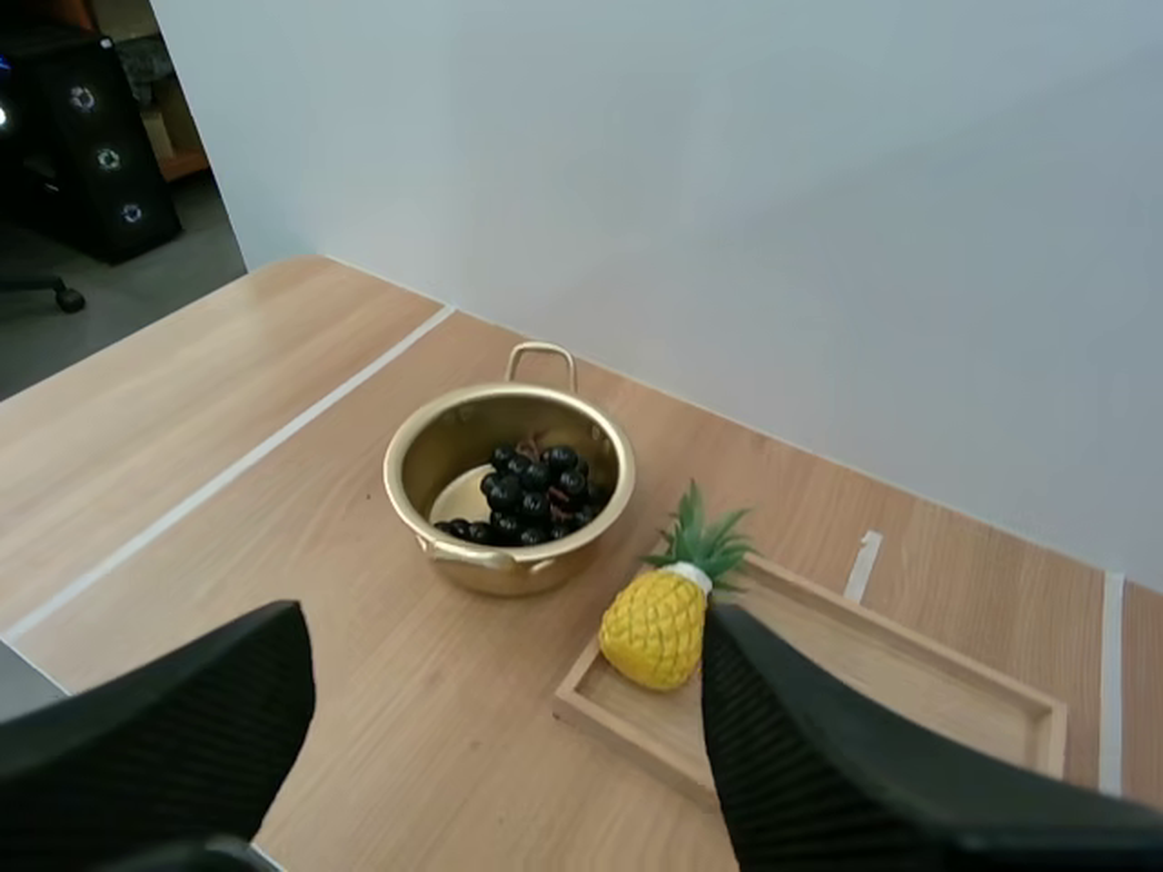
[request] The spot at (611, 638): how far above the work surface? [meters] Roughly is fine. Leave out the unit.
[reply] 0.05
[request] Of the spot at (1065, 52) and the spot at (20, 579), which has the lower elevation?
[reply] spot at (20, 579)
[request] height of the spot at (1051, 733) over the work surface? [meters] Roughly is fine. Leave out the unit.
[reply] 0.02
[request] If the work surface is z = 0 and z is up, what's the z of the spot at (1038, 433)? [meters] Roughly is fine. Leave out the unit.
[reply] 0.09
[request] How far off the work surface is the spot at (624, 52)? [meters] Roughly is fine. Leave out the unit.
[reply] 0.27
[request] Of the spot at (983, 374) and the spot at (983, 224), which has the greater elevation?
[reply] spot at (983, 224)
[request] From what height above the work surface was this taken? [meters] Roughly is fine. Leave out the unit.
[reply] 0.41
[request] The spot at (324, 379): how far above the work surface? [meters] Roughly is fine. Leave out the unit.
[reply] 0.00
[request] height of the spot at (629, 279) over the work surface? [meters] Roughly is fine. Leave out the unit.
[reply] 0.10
